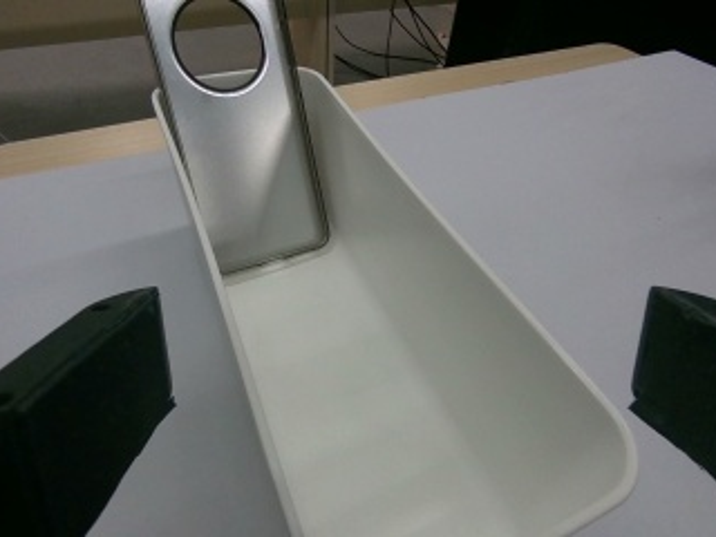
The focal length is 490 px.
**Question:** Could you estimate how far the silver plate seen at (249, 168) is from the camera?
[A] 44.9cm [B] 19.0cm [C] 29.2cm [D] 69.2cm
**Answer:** [C]

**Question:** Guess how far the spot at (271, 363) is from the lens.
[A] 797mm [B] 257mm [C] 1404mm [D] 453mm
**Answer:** [B]

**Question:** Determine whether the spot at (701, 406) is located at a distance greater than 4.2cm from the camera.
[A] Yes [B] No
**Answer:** [A]

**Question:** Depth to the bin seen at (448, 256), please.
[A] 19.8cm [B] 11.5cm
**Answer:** [A]

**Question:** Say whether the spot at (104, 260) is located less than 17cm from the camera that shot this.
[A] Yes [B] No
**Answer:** [B]

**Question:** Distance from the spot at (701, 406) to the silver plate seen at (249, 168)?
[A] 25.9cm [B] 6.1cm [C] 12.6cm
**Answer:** [A]

